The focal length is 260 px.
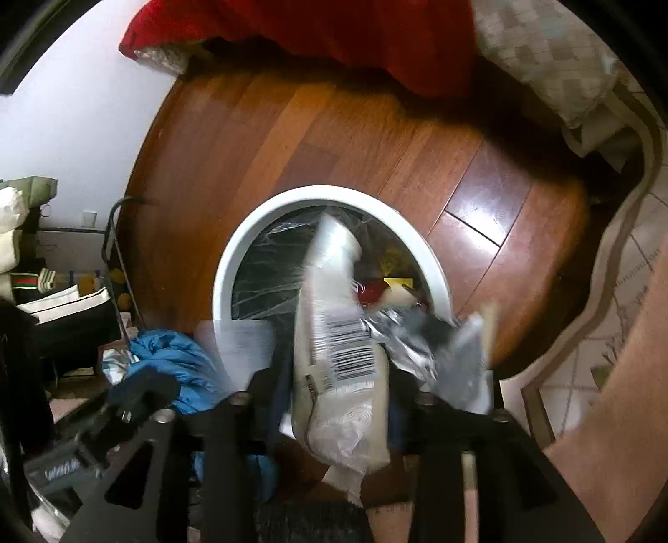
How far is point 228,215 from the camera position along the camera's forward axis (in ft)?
2.17

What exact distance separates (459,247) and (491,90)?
356 mm

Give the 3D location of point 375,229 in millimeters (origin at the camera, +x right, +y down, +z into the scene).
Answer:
(37, -46, 212)

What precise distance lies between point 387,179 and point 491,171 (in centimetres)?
20.3

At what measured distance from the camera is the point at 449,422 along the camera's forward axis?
0.06 meters

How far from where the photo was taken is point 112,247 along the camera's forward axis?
1041 millimetres

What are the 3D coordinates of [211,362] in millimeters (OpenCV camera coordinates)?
(-338, 217, 646)

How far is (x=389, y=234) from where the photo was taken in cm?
19.5

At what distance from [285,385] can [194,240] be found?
2.604 feet

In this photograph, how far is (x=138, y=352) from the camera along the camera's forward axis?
583mm

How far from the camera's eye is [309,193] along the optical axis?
0.697 ft

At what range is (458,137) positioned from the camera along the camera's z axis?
0.39 metres

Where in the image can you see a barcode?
[338,334]

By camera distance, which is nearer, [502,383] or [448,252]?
[502,383]

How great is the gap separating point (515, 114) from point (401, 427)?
0.57 m

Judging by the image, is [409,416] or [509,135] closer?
[409,416]

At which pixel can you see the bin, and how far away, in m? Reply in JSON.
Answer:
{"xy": [234, 267], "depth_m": 0.272}

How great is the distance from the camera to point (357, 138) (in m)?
0.48

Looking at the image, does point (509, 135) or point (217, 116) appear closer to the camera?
point (509, 135)
